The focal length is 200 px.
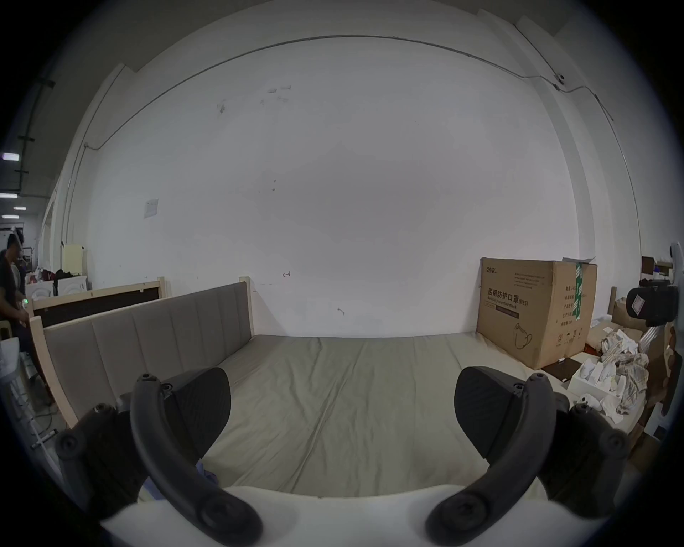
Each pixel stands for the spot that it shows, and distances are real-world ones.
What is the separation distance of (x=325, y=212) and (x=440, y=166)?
0.814m

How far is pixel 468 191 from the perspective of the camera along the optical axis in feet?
3.613

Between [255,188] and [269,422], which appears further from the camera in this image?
[255,188]

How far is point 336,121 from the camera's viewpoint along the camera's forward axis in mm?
1114

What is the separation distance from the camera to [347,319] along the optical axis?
120.5 centimetres

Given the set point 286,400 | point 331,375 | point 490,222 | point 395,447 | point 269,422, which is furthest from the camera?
point 490,222

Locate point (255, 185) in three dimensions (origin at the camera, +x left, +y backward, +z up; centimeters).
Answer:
(57.2, -117.4, 58.8)

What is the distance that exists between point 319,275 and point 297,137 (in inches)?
36.65

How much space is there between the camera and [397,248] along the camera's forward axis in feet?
3.809

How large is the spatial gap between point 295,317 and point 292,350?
0.841ft

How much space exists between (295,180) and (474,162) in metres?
1.237

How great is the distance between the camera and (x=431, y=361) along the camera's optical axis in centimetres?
83.9

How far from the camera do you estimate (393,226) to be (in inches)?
45.37

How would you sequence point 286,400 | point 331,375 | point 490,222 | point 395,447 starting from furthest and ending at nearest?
point 490,222
point 331,375
point 286,400
point 395,447

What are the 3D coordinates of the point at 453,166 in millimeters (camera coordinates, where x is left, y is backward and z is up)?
(-737, -1094, 714)

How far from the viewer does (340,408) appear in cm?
56.1

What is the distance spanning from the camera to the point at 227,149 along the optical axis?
116.4 cm

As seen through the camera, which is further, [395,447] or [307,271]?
[307,271]

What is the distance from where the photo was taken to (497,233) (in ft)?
3.630

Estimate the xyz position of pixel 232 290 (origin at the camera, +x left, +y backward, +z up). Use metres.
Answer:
(0.596, -0.997, -0.086)

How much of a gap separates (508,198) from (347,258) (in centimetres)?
126.8

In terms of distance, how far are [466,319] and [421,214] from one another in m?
0.748

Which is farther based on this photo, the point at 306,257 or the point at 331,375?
the point at 306,257
